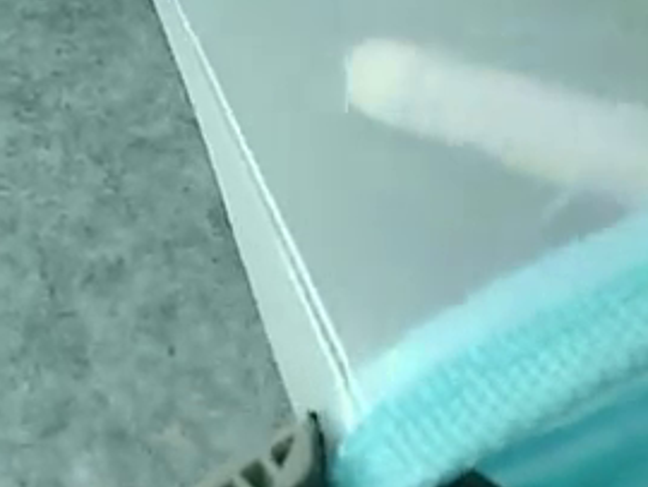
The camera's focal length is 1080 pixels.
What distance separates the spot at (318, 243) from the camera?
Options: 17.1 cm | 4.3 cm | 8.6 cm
17.1 cm
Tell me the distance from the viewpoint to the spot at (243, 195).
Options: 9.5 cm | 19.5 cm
19.5 cm
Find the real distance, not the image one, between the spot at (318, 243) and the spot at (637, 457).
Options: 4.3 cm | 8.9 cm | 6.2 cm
6.2 cm
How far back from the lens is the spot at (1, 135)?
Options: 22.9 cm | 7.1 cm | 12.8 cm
22.9 cm
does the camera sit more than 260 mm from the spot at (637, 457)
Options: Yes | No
No
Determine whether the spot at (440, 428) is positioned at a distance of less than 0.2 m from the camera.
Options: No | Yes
Yes
